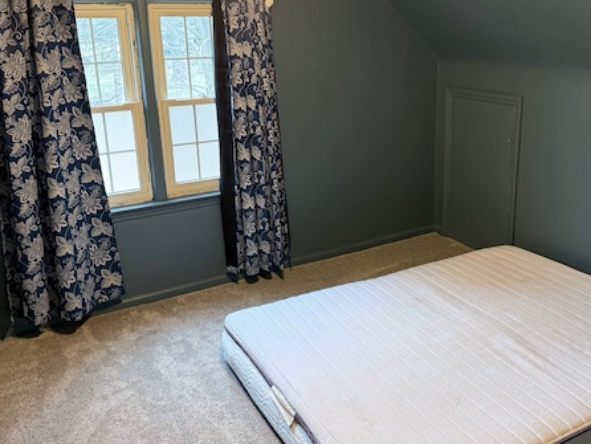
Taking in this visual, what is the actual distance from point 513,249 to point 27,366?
9.28 ft

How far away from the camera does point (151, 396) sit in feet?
9.54

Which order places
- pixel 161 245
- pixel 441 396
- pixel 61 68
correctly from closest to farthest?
pixel 441 396, pixel 61 68, pixel 161 245

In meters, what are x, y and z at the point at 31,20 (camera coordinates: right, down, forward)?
(-1.33, -1.02, 3.03)

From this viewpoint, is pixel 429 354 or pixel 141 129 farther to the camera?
pixel 141 129

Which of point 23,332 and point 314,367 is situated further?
point 23,332

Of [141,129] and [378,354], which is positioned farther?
[141,129]

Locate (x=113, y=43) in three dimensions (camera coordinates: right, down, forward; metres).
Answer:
(-1.05, -1.03, 3.43)

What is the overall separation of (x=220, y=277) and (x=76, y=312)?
0.93 metres

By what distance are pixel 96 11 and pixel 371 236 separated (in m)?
2.44

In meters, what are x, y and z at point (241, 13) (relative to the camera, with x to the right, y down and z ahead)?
(-0.32, -1.24, 3.50)

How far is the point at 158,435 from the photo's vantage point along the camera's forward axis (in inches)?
104

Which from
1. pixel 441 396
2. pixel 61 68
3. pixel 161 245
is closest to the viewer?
pixel 441 396

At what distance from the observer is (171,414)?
9.11ft

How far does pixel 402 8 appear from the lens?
400 cm

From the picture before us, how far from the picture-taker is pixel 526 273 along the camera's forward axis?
3292 mm

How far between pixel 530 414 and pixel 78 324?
100 inches

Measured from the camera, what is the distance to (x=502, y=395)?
2.30m

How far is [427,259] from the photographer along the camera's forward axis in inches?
169

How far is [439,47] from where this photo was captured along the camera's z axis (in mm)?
4180

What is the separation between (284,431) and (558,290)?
1.63 metres

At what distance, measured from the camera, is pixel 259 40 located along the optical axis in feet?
11.8

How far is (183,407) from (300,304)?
74 cm
